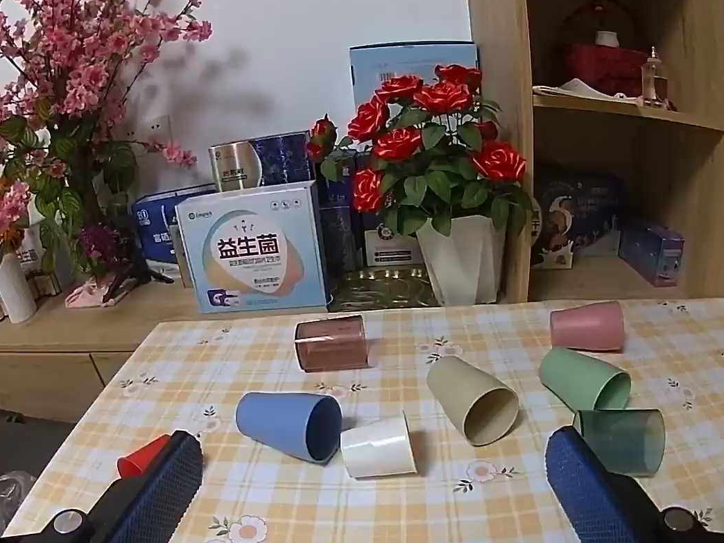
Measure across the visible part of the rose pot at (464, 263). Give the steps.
True size ≈ 13.3 cm
Edges: (425, 265), (501, 256)
Size in pixels = √((501 − 425)² + (265 − 256)²) = 77 px
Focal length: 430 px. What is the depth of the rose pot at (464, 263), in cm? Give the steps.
Distance from the camera = focal length × true size / size in pixels = 430 × 13.3 / 77 = 74.3 cm
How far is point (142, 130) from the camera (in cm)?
95.1
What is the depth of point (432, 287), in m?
0.80
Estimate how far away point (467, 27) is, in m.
0.80
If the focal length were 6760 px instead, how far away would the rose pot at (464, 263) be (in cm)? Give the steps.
Distance from the camera = focal length × true size / size in pixels = 6760 × 13.3 / 77 = 1167.6 cm
